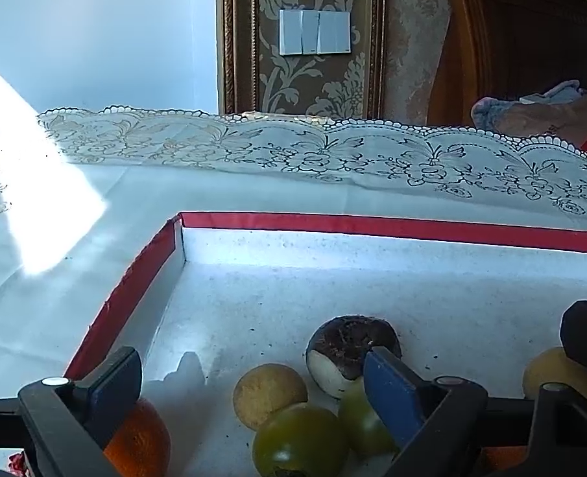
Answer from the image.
the spot at pixel 175,119/the spot at pixel 508,253 closer to camera = the spot at pixel 508,253
estimated depth of the dark brown fruit at 353,343 = 21 centimeters
nearer to lens (the shallow red-rimmed box at 395,227 / the spot at pixel 36,177) = the shallow red-rimmed box at 395,227
farther from viewpoint the spot at pixel 445,6 vs the tan round fruit at 269,393 = the spot at pixel 445,6
line length the spot at pixel 508,253 to the dark brown fruit at 353,343 = 14 centimeters
camera depth of the spot at pixel 188,11 = 77 centimeters
